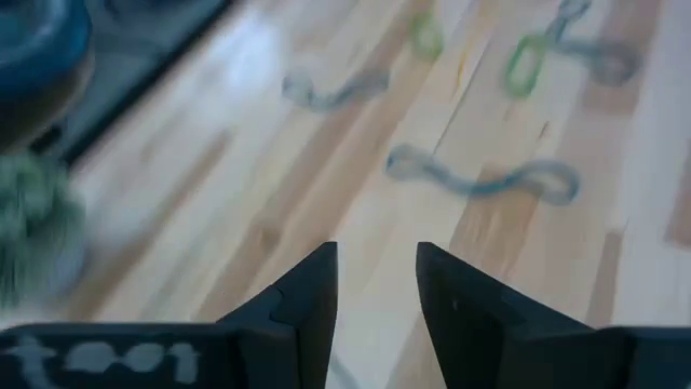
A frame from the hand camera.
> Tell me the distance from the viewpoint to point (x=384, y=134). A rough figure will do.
It's about 33 centimeters away.
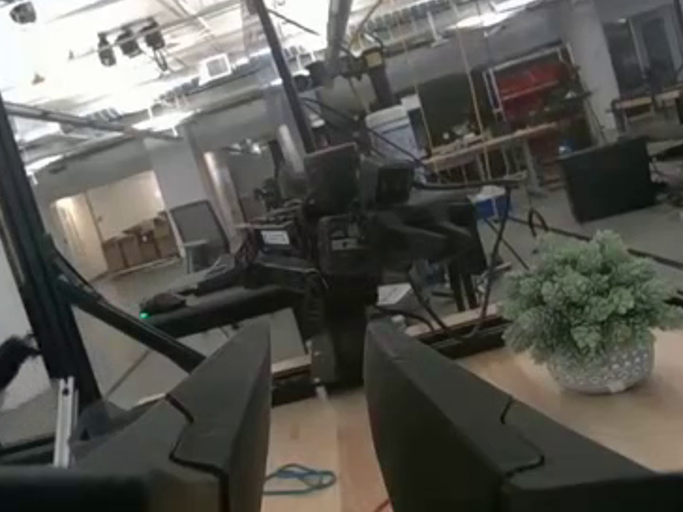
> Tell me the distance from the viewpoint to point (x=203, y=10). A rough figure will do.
It's about 475 centimeters away.
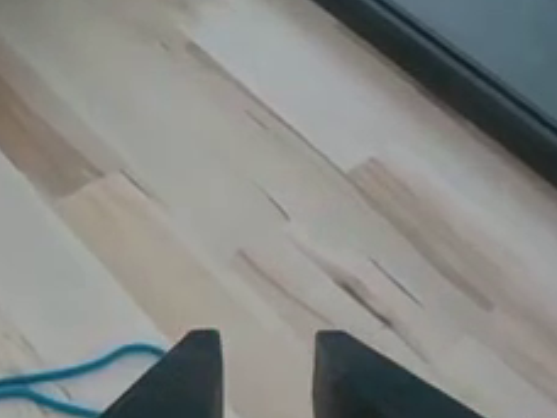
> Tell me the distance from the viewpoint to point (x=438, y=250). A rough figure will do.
It's about 37 centimeters away.
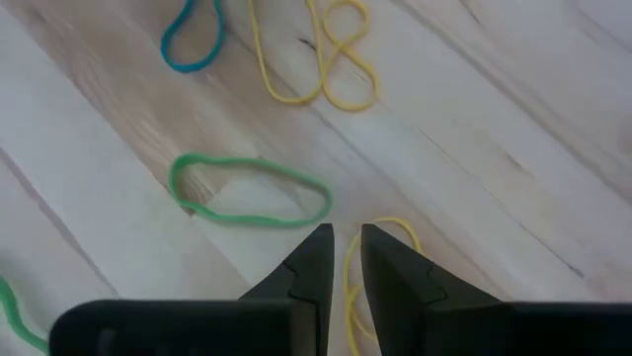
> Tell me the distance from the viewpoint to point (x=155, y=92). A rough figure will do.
It's about 16 centimeters away.
